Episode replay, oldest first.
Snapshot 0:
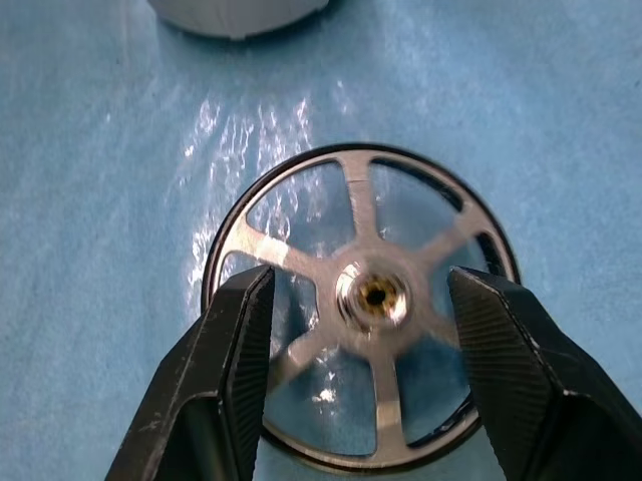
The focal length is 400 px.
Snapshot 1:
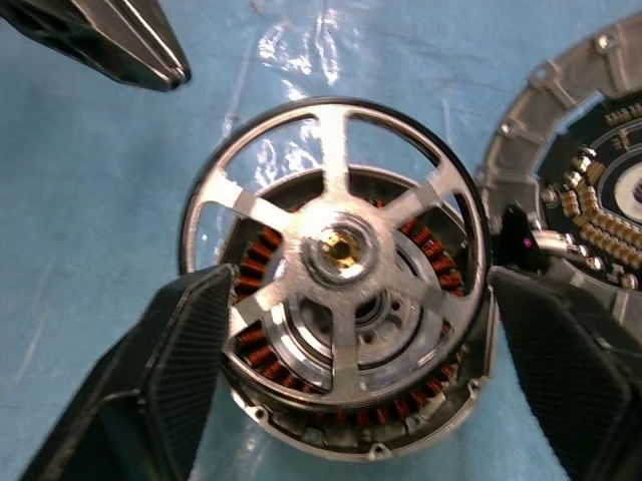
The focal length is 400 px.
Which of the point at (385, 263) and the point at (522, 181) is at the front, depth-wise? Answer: the point at (385, 263)
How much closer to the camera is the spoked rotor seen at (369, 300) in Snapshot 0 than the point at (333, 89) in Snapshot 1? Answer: 109 mm
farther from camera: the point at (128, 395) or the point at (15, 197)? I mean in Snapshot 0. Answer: the point at (15, 197)
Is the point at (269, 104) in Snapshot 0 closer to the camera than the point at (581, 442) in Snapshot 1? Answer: no
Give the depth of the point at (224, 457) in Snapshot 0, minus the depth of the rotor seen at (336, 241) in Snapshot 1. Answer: -40 mm
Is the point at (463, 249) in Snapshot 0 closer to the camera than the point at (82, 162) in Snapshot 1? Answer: yes
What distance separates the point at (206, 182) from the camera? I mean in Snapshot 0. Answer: ~147 mm
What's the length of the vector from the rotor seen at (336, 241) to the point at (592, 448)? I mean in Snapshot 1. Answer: ~65 mm
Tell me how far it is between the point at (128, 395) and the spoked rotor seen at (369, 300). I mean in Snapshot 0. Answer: ~84 mm
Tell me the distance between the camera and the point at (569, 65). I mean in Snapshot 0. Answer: ~148 mm
